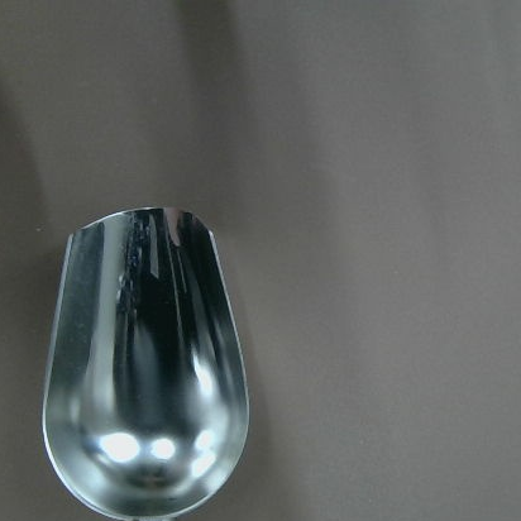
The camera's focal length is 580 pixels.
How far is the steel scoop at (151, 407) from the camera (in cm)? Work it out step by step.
Actual size ≈ 9.6 cm
Edges: (43, 407), (248, 407)
Apparent size = 248 - 43 = 205 px
Depth = focal length * actual size / apparent size = 580 * 9.6 / 205 = 27.2 cm
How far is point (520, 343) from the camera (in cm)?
30.8
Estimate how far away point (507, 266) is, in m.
0.30
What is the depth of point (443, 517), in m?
0.32
